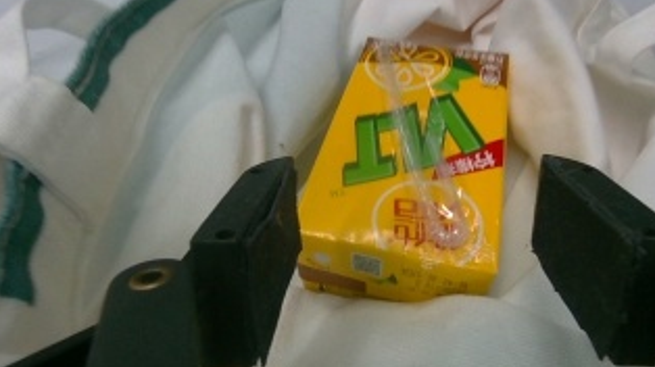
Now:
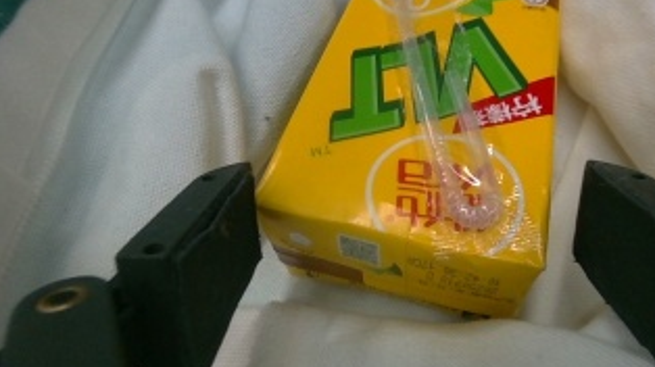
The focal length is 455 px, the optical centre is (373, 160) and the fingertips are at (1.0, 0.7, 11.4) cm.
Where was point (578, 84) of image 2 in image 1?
[520, 138]
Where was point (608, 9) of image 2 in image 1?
[541, 84]
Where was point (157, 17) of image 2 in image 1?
[208, 60]
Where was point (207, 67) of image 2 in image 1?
[246, 103]
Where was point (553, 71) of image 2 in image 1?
[503, 133]
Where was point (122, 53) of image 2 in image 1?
[183, 82]
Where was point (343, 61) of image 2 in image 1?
[349, 124]
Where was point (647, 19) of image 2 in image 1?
[567, 94]
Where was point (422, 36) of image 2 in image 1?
[407, 106]
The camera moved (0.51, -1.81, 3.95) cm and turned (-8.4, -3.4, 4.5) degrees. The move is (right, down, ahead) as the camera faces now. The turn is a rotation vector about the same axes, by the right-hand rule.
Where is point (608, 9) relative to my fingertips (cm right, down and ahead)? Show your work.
Same point in image 1: (541, 84)
Lens distortion: small
With the camera's turn undone = (541, 84) rotated by (8.4, 3.4, -4.5) degrees = (570, -5)
Shift in x = 570 - 608 = -38 px
Pixels from centre = 570 - 373 = 197 px
Depth = (focal length * move right - pixels from centre * move ahead) / shift = (455 * 0.51 - 197 * 3.95) / (-38) = (232.05 - 778.15) / (-38) = -546.1 / (-38) = 14.4 cm
Right of the camera = (x - centre x) * depth / focal length = (608 - 373) * 14.4 / 455 = 7.4 cm
Down from the camera = (y - centre y) * depth / focal length = (9 - 160) * 14.4 / 455 = -4.8 cm
Offset = (right, down, depth) - fingertips = (7.4, -4.8, 14.4) - (1.0, 0.7, 11.4) = (6.4, -5.5, 3.0) cm
Between the fingers? no
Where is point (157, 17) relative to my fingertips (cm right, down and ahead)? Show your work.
Same point in image 1: (208, 60)
Lens distortion: small
With the camera's turn undone = (208, 60) rotated by (8.4, 3.4, -4.5) degrees = (222, 3)
Shift in x = 222 - 157 = 65 px
Pixels from centre = 222 - 373 = -151 px
Depth = (focal length * move right - pixels from centre * move ahead) / shift = (455 * 0.51 - (-151) * 3.95) / 65 = (232.05 - (-596.45)) / 65 = 828.5 / 65 = 12.7 cm
Right of the camera = (x - centre x) * depth / focal length = (157 - 373) * 12.7 / 455 = -6.0 cm
Down from the camera = (y - centre y) * depth / focal length = (17 - 160) * 12.7 / 455 = -4.0 cm
Offset = (right, down, depth) - fingertips = (-6.0, -4.0, 12.7) - (1.0, 0.7, 11.4) = (-7.0, -4.7, 1.3) cm
Between the fingers? no
